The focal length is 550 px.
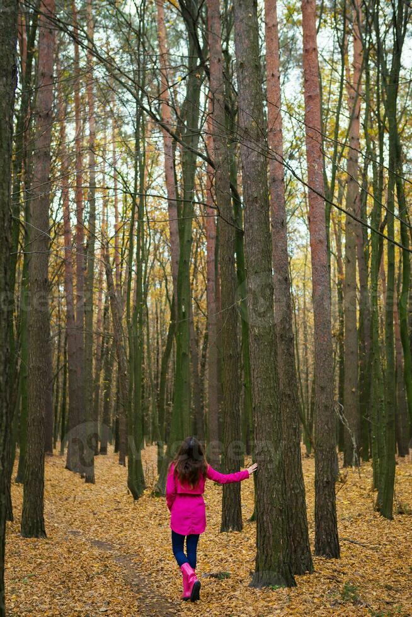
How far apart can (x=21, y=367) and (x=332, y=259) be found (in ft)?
80.7

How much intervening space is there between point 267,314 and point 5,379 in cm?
278

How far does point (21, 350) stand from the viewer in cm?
1134

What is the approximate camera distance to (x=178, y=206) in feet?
38.4

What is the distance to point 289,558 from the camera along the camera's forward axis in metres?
5.50

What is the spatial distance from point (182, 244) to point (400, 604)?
6.73 metres

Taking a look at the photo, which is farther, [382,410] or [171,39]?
[171,39]

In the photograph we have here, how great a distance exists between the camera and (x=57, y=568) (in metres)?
6.35

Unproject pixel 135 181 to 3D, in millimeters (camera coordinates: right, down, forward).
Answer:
(-1419, -2577, 11164)

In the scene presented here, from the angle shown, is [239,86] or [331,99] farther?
[331,99]

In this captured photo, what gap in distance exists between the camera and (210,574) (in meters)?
6.09

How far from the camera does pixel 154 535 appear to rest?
859 cm

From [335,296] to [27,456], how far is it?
2743 centimetres

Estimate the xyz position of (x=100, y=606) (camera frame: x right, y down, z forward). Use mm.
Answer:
(-976, 2760, 5113)

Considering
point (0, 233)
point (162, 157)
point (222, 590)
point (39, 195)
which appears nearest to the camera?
point (0, 233)

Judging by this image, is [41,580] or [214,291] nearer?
[41,580]

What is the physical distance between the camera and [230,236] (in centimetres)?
824

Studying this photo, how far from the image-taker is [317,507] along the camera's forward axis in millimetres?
6617

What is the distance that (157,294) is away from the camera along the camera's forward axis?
89.6ft

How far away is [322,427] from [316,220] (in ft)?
8.43

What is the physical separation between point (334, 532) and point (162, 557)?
2240 millimetres

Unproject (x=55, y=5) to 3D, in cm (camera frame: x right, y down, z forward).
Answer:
(-221, -443, 809)

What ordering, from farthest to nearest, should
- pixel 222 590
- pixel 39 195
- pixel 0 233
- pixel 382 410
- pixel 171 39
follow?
1. pixel 171 39
2. pixel 382 410
3. pixel 39 195
4. pixel 222 590
5. pixel 0 233
